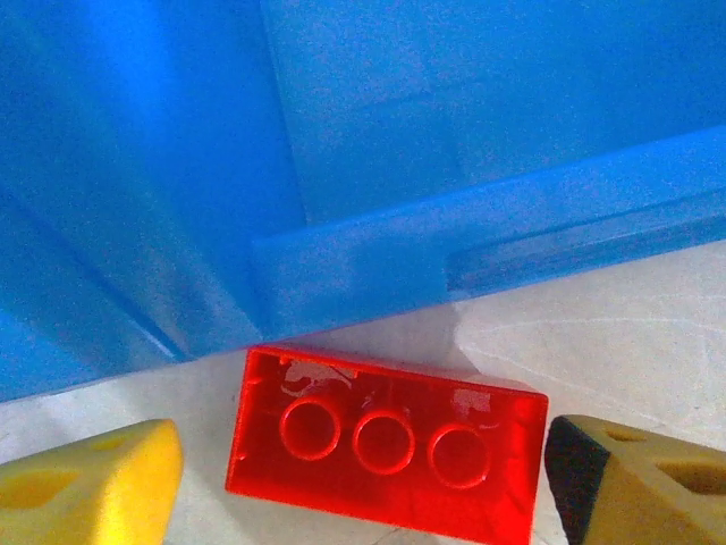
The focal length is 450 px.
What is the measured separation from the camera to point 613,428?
0.08 metres

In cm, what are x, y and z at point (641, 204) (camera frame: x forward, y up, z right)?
(6.2, 1.0, 4.0)

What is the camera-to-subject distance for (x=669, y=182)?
2.42 inches

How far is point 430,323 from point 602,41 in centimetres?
8.8

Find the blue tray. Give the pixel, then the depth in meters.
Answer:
(340,273), 0.062 meters

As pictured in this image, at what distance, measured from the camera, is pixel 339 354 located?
0.11m

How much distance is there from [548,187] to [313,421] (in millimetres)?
69

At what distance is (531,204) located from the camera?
0.205 feet

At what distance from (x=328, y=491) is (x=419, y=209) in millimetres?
67

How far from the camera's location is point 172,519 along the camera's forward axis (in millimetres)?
118

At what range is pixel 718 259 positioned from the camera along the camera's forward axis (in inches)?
4.42

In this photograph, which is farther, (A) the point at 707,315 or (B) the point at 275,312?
(A) the point at 707,315

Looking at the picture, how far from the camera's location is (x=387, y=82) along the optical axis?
0.394 feet

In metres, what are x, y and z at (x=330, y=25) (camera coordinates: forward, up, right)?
(0.123, 0.069, -0.008)

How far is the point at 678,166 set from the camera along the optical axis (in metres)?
0.06

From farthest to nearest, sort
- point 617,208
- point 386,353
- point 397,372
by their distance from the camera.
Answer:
point 386,353, point 397,372, point 617,208

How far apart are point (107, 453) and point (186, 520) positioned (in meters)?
0.06

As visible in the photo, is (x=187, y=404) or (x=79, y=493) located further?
(x=187, y=404)

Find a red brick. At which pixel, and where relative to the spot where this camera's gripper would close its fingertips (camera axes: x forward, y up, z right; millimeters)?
(386, 443), offset (3, -1, 5)
